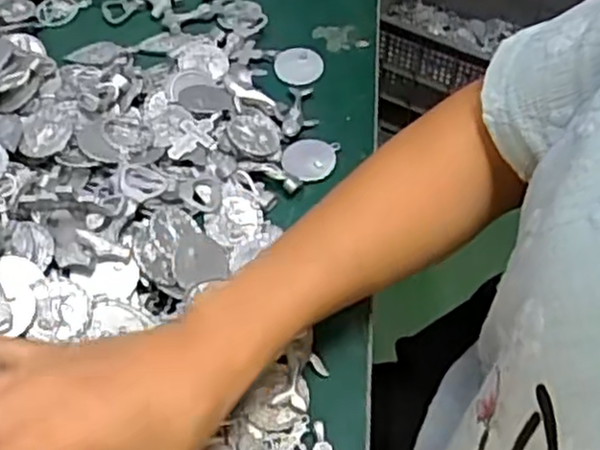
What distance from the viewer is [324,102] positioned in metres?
0.531

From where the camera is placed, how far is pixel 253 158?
0.487 metres

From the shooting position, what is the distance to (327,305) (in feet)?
1.165

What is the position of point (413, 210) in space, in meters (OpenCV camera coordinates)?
(0.059, -0.008, 0.374)

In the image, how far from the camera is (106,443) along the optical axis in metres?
0.291

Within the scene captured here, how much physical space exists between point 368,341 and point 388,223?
0.085m

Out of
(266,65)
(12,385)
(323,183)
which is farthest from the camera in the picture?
(266,65)

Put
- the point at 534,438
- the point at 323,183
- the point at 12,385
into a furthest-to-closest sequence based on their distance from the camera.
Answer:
the point at 323,183, the point at 12,385, the point at 534,438

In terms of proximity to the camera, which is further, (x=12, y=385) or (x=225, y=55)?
(x=225, y=55)

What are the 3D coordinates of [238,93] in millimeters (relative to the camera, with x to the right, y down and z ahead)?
(-44, -95, 506)

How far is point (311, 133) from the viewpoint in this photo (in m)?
0.511

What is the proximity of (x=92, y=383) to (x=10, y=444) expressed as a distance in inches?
1.44

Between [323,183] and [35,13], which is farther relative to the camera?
[35,13]

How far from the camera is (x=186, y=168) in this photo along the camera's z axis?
0.471 metres

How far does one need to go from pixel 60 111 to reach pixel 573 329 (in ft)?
1.166

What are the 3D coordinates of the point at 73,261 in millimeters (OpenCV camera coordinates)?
(-125, 19, 399)

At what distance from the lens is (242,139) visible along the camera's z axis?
0.485 m

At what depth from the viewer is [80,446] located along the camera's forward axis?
0.942 feet

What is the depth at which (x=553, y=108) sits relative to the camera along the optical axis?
0.337 m

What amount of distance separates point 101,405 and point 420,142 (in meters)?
0.208

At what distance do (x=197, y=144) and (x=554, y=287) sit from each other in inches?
11.10

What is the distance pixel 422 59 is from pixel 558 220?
109.4cm
